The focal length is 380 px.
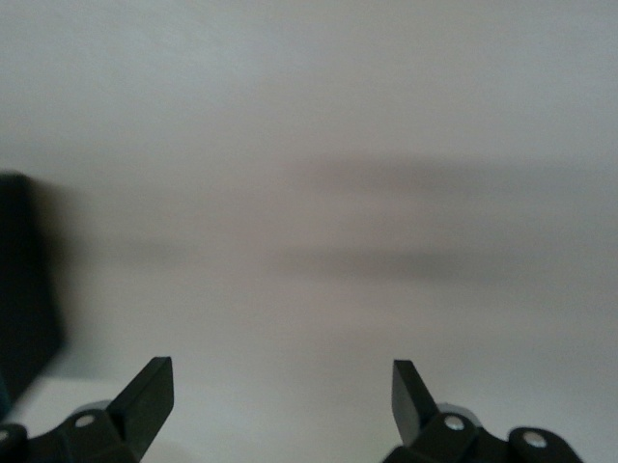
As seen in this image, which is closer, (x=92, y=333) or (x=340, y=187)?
(x=340, y=187)

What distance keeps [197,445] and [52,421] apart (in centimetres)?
19.2

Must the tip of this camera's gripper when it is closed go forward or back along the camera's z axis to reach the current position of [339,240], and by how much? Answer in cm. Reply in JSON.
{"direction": "forward", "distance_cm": 22.0}

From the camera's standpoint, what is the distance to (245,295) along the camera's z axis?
40.8cm

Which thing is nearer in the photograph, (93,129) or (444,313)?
(93,129)

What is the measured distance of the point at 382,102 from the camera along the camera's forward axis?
0.340 metres

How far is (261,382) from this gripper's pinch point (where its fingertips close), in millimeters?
309

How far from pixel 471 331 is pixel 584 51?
0.287 meters

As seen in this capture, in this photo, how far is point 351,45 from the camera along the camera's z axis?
325mm

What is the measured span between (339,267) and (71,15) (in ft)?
1.111

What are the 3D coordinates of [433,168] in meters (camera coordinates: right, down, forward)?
(0.116, -0.062, 0.357)

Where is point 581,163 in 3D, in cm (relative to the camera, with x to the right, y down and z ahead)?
(25.5, -6.6, 34.9)

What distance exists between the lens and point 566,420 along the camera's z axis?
444mm

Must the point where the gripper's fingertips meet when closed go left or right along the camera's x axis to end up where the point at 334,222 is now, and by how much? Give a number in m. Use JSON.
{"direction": "right", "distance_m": 0.034}

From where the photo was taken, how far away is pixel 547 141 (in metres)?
0.344

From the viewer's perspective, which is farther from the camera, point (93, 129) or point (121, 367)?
point (121, 367)

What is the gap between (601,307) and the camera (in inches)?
15.56

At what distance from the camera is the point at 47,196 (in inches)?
15.08

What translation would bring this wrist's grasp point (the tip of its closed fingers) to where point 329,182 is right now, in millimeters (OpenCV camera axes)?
(29, -109, 201)

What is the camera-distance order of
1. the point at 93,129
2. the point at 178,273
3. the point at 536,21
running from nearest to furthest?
the point at 536,21
the point at 93,129
the point at 178,273

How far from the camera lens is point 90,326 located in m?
0.433

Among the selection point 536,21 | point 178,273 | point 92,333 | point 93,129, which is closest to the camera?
point 536,21

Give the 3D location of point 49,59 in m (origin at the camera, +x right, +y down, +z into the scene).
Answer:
(-0.240, -0.160, 0.340)

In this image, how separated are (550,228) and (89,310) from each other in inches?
19.92

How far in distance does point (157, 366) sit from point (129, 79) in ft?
0.987

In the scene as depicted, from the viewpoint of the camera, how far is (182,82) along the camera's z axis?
341 mm

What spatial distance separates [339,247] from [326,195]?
56 mm
